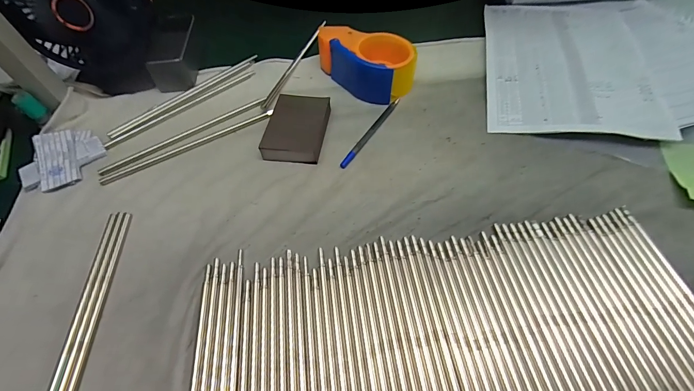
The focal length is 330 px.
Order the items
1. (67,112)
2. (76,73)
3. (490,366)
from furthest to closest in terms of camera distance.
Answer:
(76,73) > (67,112) > (490,366)

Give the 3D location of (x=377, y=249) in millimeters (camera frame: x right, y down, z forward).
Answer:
(31, 54, 334)

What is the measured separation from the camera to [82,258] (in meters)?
0.344

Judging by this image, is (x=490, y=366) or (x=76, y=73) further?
(x=76, y=73)

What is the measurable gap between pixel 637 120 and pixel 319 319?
17.02 inches

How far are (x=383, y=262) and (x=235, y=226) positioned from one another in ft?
0.532

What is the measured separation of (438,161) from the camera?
0.397 meters

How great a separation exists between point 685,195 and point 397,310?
0.325m

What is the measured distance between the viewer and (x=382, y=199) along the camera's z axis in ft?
1.209

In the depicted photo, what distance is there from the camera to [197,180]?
0.401 meters

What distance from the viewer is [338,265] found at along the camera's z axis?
32.6 cm

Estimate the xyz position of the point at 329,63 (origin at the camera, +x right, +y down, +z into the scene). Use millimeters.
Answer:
(-25, -192, 485)

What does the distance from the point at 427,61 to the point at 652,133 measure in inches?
11.44

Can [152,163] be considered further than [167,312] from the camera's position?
Yes

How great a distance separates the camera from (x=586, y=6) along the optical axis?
56.2 centimetres

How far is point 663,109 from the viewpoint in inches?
15.92

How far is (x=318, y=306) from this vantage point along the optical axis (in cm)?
30.3

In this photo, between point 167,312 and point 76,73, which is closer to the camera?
point 167,312

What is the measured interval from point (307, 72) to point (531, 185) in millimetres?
349

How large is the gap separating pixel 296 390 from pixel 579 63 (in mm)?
524

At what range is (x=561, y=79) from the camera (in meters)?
0.443

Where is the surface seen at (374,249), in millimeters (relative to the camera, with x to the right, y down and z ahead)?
(27, 54, 334)

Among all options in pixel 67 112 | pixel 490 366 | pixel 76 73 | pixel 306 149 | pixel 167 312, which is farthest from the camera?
pixel 76 73
